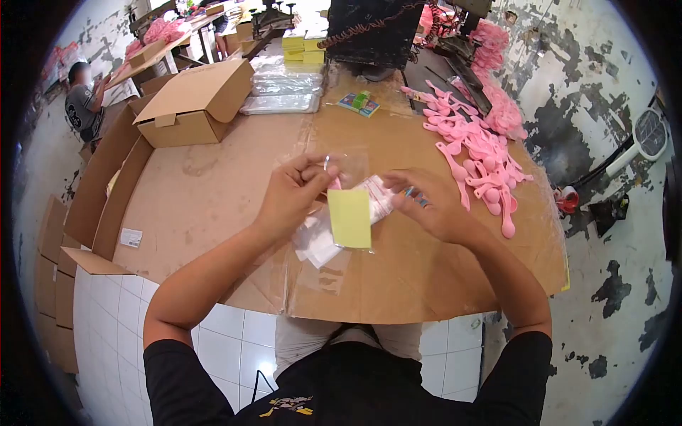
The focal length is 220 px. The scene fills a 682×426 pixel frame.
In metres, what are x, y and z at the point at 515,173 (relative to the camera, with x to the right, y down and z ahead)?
(0.449, -0.101, 0.451)

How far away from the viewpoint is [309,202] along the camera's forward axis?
0.278 metres

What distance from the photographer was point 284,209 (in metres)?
0.273

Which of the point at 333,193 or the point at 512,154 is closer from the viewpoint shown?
the point at 333,193

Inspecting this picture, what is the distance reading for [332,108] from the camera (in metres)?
0.499

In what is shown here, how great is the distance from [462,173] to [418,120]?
0.190 metres

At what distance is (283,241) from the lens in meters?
0.342

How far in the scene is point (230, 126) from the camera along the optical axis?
445 millimetres

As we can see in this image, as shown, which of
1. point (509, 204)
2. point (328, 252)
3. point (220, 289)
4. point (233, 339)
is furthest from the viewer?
point (233, 339)

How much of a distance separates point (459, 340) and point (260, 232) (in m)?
1.338

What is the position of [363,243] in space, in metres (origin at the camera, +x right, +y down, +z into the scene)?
(0.024, 0.047, 0.318)

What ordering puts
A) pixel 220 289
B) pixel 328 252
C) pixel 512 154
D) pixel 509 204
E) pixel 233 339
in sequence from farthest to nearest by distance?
pixel 233 339
pixel 512 154
pixel 509 204
pixel 328 252
pixel 220 289

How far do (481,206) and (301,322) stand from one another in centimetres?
50.5

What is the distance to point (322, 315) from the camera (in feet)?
1.014

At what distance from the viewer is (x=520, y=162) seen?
50.2 cm

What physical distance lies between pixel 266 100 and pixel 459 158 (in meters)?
0.509

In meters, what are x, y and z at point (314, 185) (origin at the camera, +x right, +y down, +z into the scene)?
(-0.042, -0.033, 0.279)

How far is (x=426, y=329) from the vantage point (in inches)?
42.50

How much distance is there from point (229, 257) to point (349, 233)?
176mm

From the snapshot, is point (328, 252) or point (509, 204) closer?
point (328, 252)

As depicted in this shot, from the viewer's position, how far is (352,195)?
295mm

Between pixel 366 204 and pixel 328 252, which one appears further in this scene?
pixel 328 252

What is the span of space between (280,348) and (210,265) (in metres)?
0.374
